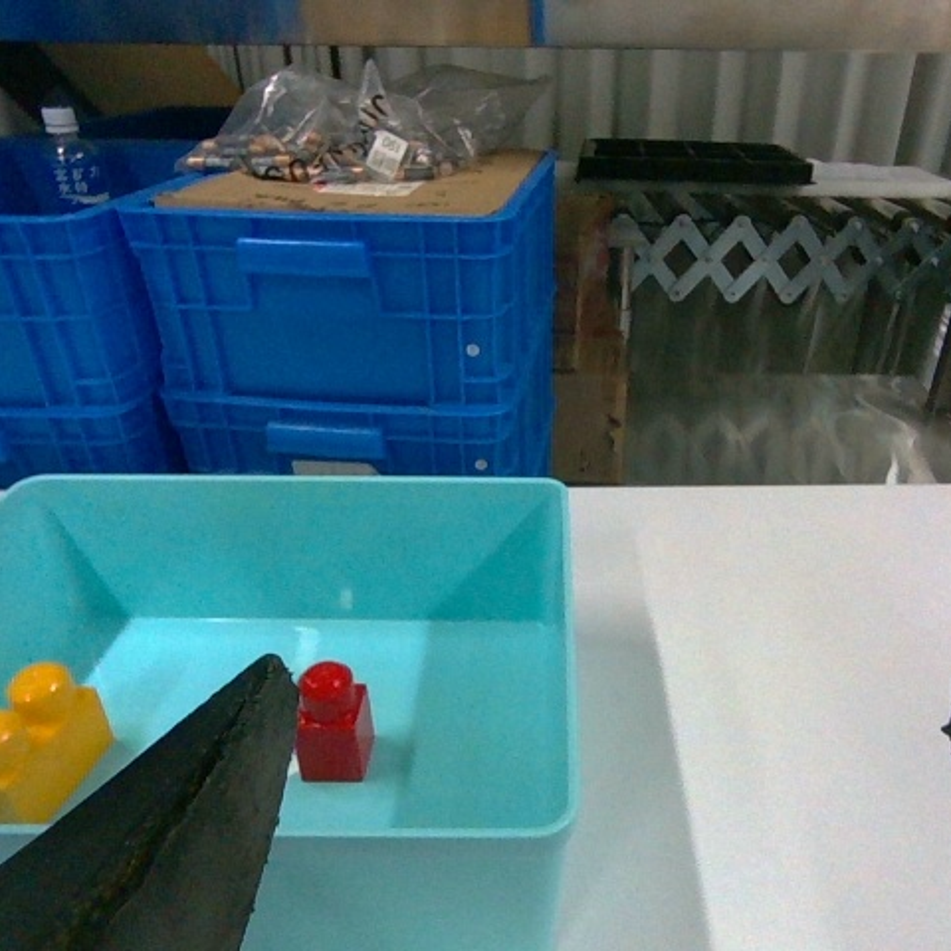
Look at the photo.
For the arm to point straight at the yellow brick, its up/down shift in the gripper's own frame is 0.19 metres down.
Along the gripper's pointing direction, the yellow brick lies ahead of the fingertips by 0.16 metres.
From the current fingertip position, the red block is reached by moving 0.11 metres left, 0.21 metres down and 0.19 metres forward.
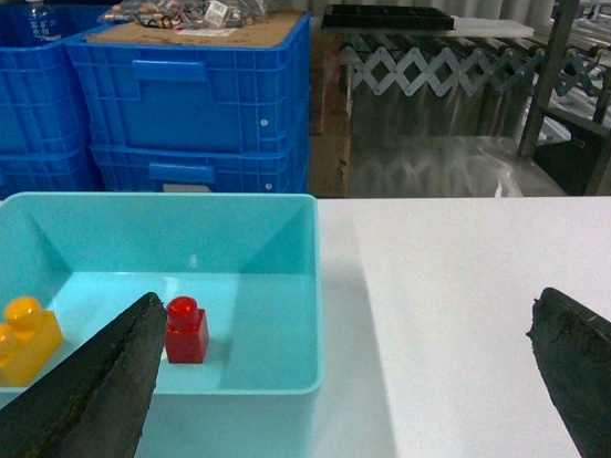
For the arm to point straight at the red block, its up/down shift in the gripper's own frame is 0.21 metres down.
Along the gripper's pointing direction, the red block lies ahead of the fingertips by 0.19 metres.
